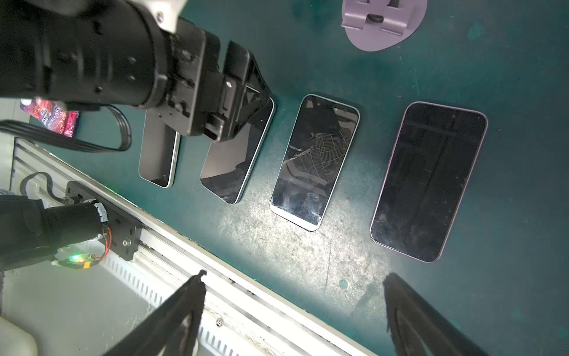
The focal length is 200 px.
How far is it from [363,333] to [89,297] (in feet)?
1.68

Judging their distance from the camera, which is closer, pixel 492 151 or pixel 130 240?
pixel 492 151

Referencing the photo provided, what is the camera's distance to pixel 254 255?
0.913ft

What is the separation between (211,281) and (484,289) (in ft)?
1.10

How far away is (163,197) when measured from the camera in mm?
327

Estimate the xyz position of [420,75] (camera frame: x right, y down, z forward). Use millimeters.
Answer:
(131, -94, 208)

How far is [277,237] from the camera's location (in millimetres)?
266

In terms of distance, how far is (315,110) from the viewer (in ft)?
0.79

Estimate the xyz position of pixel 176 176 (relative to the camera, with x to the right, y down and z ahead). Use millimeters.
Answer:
(-188, 7, 317)

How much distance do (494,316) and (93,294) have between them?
62.7 centimetres

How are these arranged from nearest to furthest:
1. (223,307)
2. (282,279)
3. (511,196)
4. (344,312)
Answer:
(511,196) < (344,312) < (282,279) < (223,307)

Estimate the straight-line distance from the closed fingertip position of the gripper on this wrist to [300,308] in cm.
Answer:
20.4

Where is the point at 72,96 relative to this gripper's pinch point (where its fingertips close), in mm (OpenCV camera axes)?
(-112, -86, 7)

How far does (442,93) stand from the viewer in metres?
0.20

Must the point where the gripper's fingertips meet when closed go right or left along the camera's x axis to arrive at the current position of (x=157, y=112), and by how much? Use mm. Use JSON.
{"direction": "left", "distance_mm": 101}

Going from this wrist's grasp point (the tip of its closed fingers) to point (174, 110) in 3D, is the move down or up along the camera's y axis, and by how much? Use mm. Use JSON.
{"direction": "up", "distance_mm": 91}

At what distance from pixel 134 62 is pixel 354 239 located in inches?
9.52

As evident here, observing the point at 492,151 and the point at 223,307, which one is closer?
the point at 492,151

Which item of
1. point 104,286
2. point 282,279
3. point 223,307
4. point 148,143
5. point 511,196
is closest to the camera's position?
point 511,196

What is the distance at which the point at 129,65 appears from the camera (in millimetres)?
111

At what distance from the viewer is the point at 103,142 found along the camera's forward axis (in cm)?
36.6

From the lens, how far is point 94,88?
10.4cm

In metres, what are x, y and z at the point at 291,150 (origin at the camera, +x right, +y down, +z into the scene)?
(-0.004, -0.026, 0.252)

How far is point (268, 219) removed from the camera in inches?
10.61

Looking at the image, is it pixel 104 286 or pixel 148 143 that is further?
pixel 104 286

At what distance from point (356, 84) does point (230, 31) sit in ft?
0.62

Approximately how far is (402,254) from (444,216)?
0.187 ft
